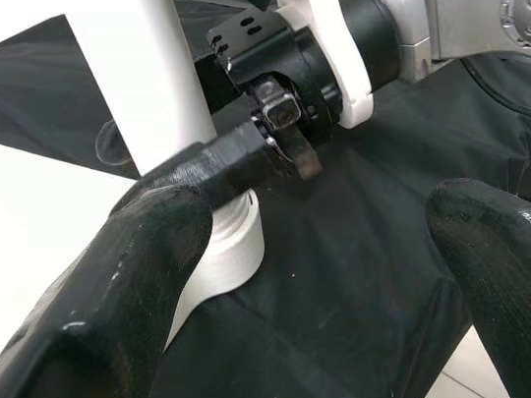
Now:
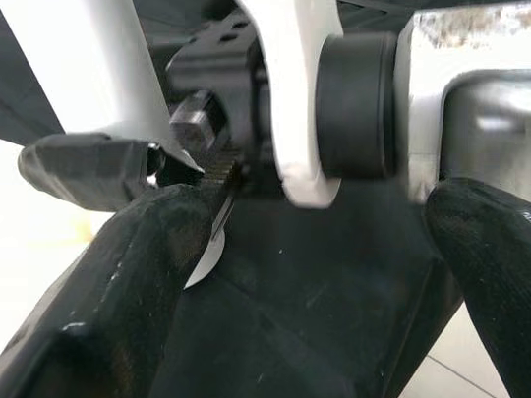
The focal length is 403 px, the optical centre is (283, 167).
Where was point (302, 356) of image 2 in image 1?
[315, 377]
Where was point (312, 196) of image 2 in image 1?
moved
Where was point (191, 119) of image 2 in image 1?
moved
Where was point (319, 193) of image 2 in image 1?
moved
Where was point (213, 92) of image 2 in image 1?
moved
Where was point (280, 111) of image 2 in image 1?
moved
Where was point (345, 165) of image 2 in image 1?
moved
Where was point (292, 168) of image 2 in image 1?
moved
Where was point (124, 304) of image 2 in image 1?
on the gripper
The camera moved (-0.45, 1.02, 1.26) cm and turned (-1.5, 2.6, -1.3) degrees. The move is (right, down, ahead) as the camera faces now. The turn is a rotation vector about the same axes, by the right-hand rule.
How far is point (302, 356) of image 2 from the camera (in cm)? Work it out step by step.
In image 1: (315, 377)
Lens distortion: small
With the camera's turn undone = (315, 377) rotated by (1.5, -2.6, 1.3) degrees = (292, 364)
Disparity in x = 292 - 302 = -10 px
Pixels from centre = 292 - 283 = 9 px
Depth = (focal length × move right - pixels from centre × move ahead) / disparity = (403 × (-0.45) - 9 × 1.26) / (-10) = (-181.35 - 11.34) / (-10) = -192.69 / (-10) = 19.3 cm
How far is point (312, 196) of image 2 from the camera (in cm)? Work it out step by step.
In image 1: it moved, so can't triangulate
Depth ≈ 11.6 cm
